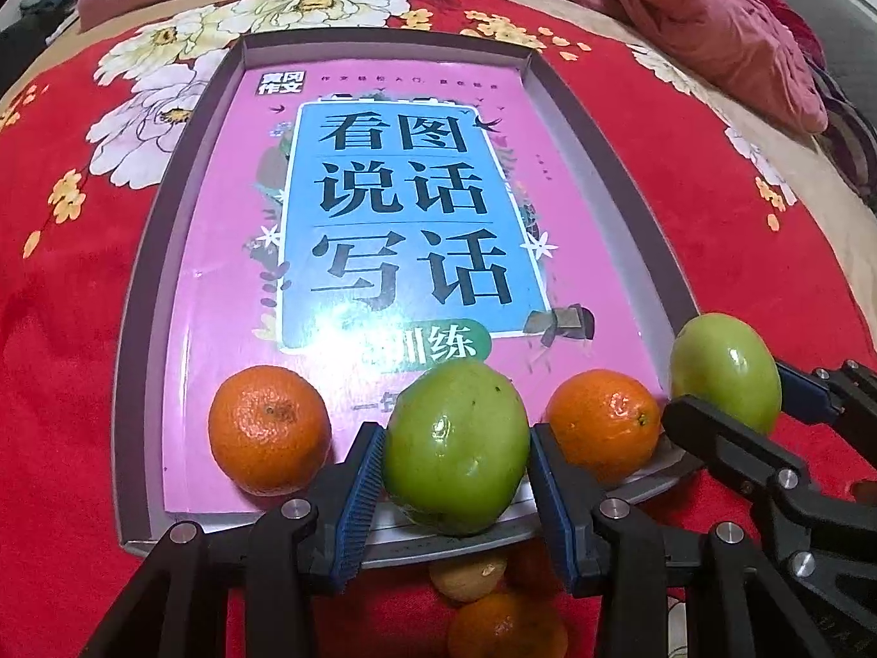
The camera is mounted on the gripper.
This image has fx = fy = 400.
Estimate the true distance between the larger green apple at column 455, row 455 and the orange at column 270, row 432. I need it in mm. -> 51
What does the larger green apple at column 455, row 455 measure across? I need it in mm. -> 41
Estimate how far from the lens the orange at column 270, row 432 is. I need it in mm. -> 97
